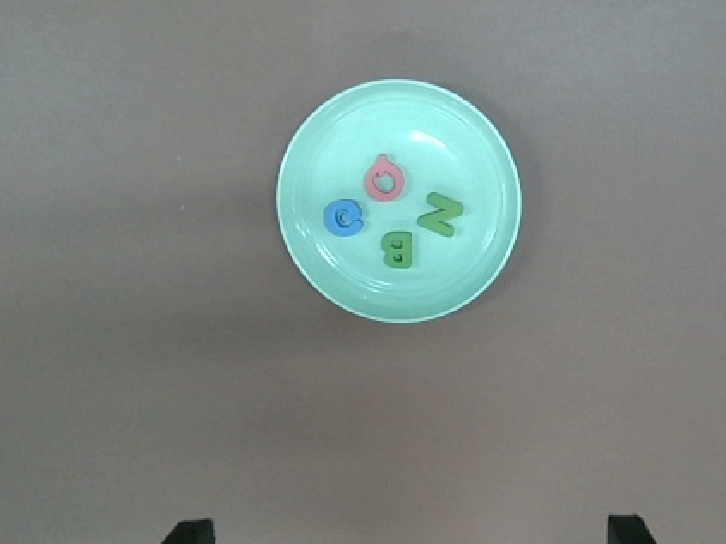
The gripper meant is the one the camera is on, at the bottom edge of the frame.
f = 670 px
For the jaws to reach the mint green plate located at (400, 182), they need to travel thirty-one millimetres to the left, one hundred one millimetres up and four hundred five millimetres forward.
